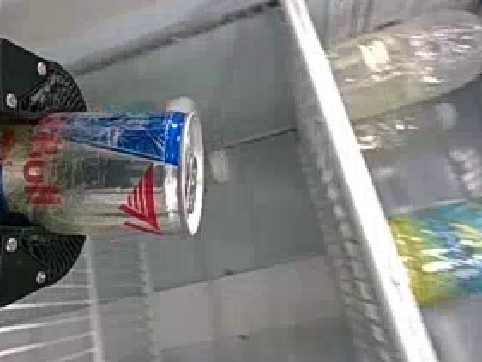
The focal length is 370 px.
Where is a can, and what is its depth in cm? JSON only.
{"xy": [88, 174], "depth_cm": 14.0}
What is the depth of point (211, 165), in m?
0.441
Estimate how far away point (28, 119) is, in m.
0.149
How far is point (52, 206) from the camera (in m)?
0.144
